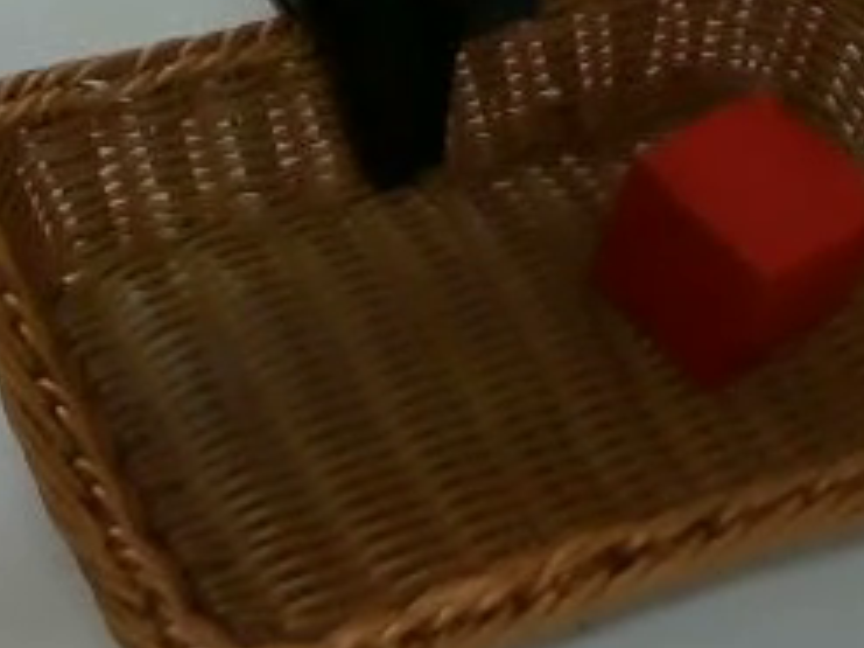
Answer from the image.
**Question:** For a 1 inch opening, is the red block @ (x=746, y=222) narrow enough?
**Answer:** no

